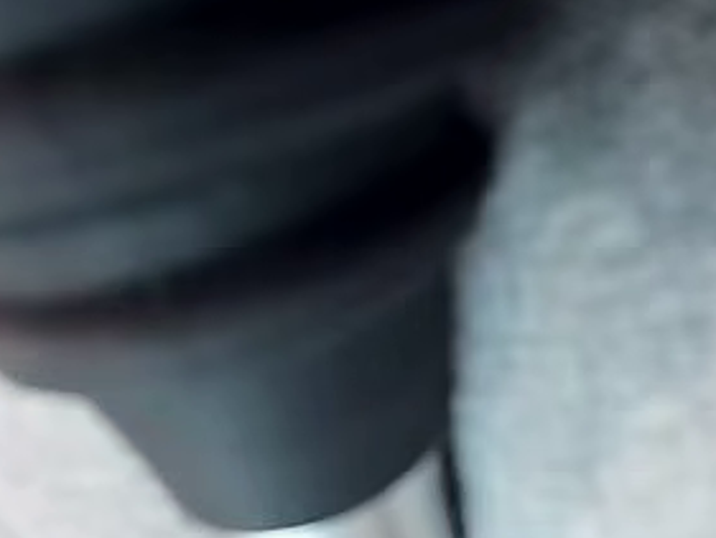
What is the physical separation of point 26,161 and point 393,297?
0.081 ft

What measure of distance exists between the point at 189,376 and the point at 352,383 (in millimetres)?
13

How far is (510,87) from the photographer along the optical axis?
0.206 feet

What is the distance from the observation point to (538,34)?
6.2 centimetres

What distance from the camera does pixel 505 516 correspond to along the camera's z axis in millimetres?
67

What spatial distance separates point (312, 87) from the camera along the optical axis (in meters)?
0.051

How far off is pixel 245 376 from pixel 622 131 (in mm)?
34

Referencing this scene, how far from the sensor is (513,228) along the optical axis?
6.3 cm

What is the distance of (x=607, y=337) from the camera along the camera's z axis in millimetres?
58

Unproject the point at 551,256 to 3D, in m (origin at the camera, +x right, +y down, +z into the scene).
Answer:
(0.015, -0.001, 0.061)

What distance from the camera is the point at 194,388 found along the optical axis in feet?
0.189

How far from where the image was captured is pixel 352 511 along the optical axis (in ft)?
0.226

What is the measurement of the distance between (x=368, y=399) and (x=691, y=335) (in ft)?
0.086

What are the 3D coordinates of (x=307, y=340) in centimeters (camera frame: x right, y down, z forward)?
(-0.4, 0.5, 5.6)

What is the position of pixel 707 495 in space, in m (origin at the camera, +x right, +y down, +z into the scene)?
(0.027, 0.017, 0.055)

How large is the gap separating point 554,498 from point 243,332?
0.099 feet

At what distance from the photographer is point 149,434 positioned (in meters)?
0.063
